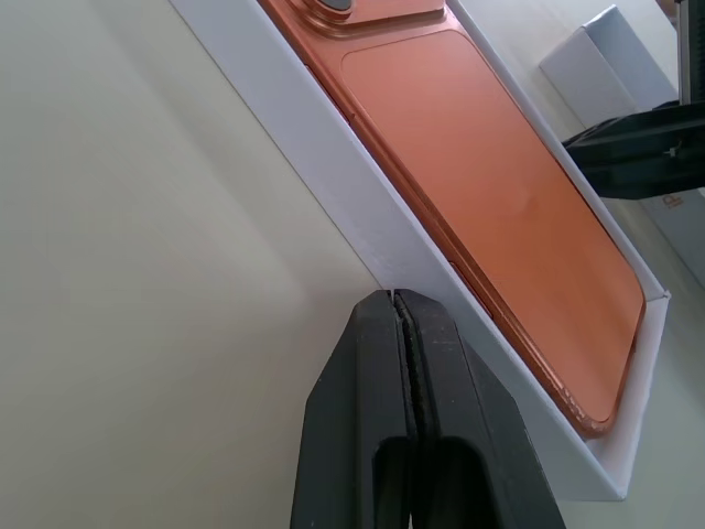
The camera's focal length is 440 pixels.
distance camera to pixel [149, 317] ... 8.3 centimeters.
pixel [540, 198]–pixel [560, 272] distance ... 2.7 centimeters.
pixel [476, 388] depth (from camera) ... 6.4 centimeters.
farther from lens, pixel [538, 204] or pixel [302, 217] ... Pixel [538, 204].
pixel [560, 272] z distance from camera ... 12.3 centimeters.
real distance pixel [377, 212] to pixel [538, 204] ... 6.2 centimeters.
